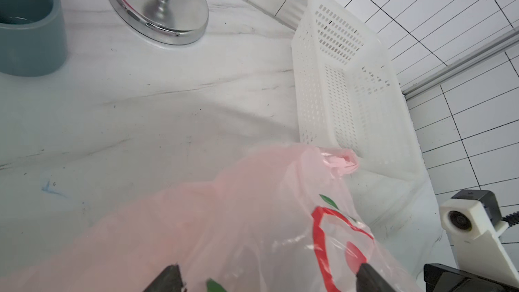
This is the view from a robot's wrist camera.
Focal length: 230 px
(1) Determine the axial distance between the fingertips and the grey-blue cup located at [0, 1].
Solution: ~18.2 cm.
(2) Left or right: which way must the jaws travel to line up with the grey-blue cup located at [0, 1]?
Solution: Left.
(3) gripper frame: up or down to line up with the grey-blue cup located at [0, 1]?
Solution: Up.
